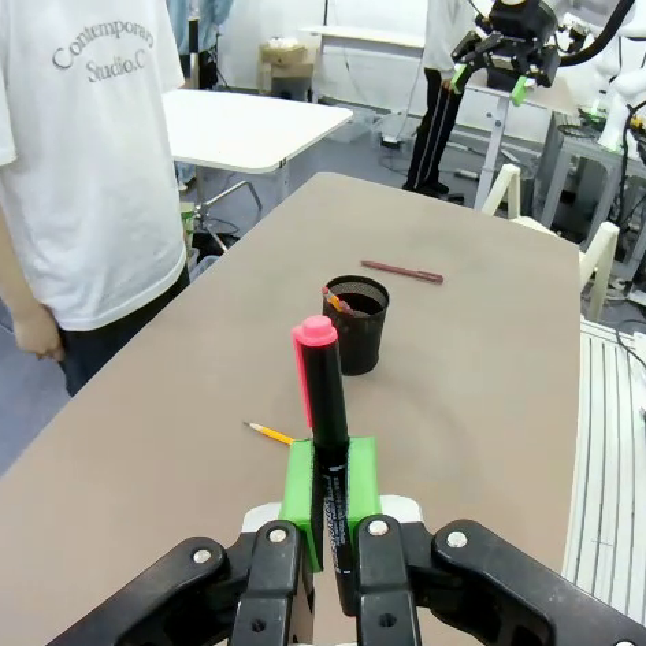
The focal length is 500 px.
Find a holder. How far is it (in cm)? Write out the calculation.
Position in the image: (356, 325)
Edge pixels: (355, 275), (355, 375)
Size in pixels = 375 − 275 = 100 px
Real size ≈ 12.8 cm
Depth = focal length × real size ÷ size in pixels = 500 × 12.8 ÷ 100 = 64.0 cm
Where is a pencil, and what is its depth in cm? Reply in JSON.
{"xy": [271, 433], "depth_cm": 55.9}
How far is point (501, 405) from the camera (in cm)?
61.9
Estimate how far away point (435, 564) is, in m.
0.10
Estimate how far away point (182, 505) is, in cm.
48.3
